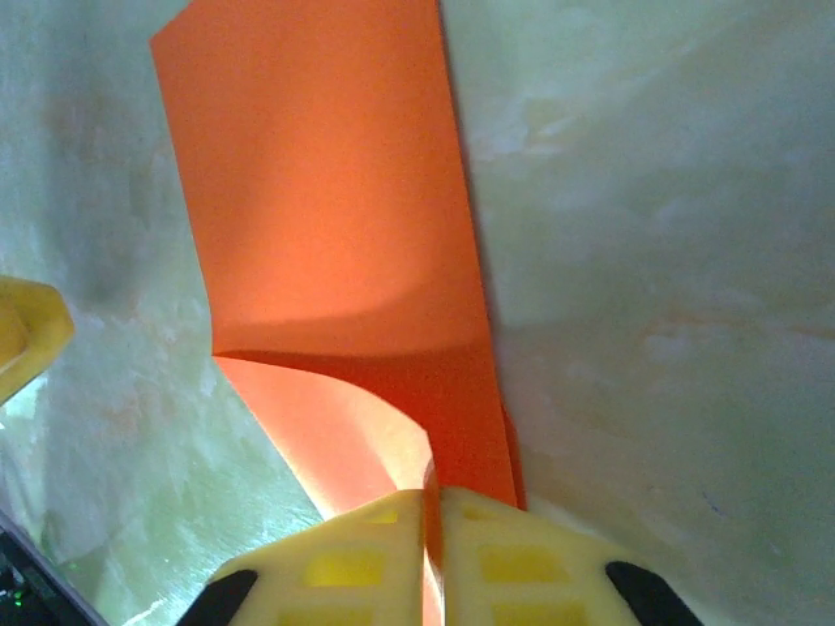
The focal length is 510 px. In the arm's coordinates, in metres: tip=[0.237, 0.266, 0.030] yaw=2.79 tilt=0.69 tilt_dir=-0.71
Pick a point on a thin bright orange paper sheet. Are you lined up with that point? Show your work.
Thin bright orange paper sheet: pixel (311, 114)
Where the gripper would land if it went straight down: (474, 478)
Offset right in the picture ≈ -0.041 m
Offset up in the picture ≈ 0.076 m
Picture right, in the arm's axes = (cos(yaw), sin(yaw)) = (cos(2.79), sin(2.79)) = (-0.939, 0.344)
Picture up, in the arm's axes = (-sin(yaw), cos(yaw)) = (-0.344, -0.939)
Move = offset right × picture right + offset up × picture up = -0.041 × (-0.939, 0.344) + 0.076 × (-0.344, -0.939) = (0.012, -0.085) m
Goal = tip + move = (0.237, 0.266) + (0.012, -0.085) = (0.249, 0.181) m
Distance to move = √(0.012² + (-0.085)²) = 0.086 m
Lined up (within 0.02 m)? 0.086 ≥ 0.02, so no
